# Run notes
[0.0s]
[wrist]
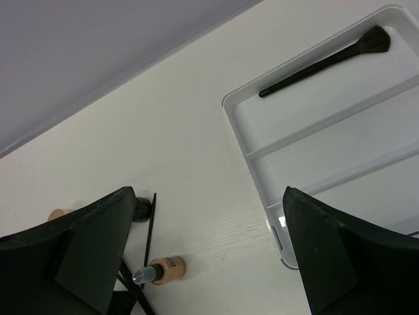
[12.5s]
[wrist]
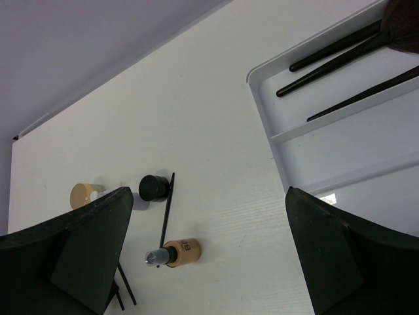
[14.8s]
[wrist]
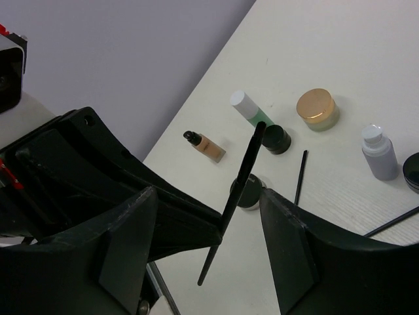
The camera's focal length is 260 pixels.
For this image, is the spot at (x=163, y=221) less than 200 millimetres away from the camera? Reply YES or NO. YES
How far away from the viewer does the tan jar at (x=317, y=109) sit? approximately 398 millimetres
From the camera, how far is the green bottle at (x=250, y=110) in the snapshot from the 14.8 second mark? approximately 432 millimetres
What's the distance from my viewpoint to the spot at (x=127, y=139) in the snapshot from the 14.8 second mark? approximately 733 millimetres
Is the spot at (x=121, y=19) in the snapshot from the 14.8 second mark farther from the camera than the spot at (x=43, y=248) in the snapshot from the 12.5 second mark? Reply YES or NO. YES
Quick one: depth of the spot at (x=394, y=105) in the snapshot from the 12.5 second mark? approximately 296 millimetres
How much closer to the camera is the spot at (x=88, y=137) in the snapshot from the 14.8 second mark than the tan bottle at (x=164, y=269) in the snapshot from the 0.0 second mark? 205 millimetres
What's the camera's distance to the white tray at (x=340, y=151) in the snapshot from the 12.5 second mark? approximately 317 millimetres
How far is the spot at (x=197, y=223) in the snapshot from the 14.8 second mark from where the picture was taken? approximately 159 millimetres
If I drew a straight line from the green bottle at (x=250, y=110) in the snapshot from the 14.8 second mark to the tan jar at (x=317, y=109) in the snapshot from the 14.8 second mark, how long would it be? approximately 104 millimetres
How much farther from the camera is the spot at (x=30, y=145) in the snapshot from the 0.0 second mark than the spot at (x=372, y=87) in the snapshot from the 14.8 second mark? 276 millimetres
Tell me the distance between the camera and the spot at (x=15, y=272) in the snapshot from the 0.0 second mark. approximately 60 millimetres
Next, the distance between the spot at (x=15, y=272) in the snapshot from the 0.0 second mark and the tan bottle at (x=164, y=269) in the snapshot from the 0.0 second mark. approximately 333 millimetres
